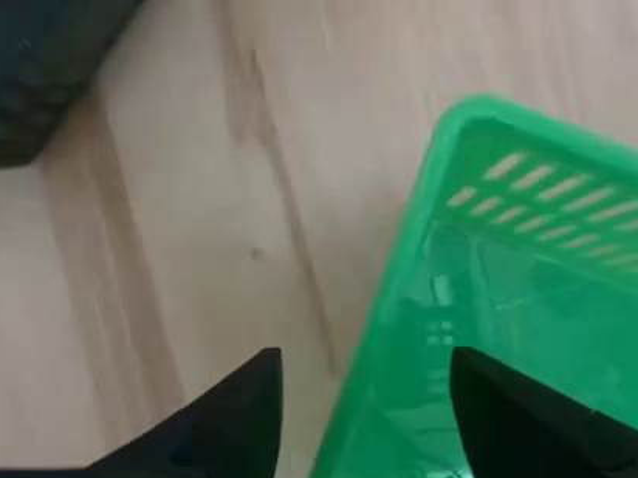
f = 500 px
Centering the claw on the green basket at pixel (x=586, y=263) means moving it 7 cm right and 1 cm up.
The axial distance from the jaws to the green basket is 5 cm.
